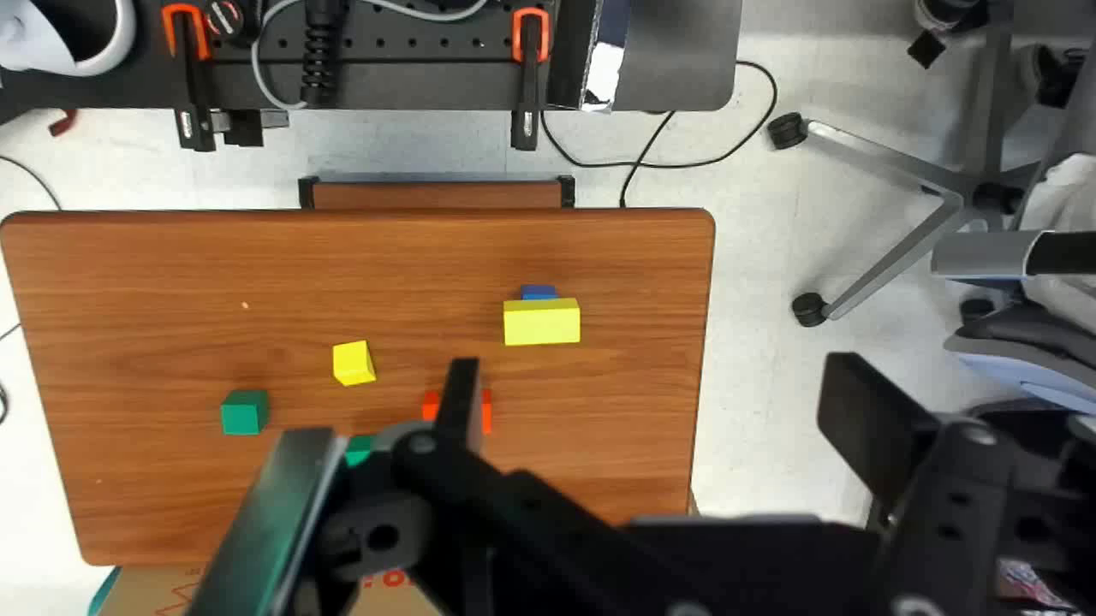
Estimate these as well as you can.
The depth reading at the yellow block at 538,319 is 48.6 centimetres.
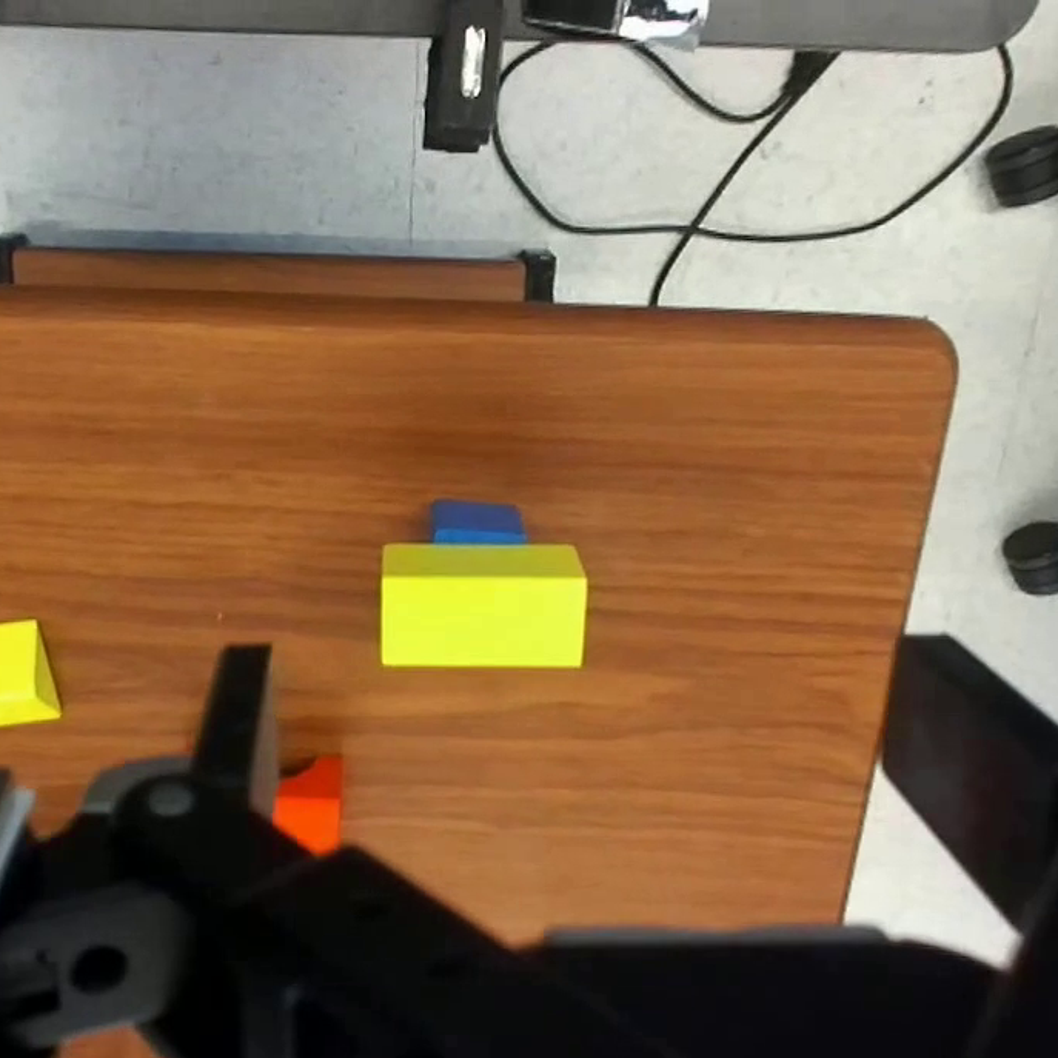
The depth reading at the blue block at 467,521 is 36.8 centimetres.
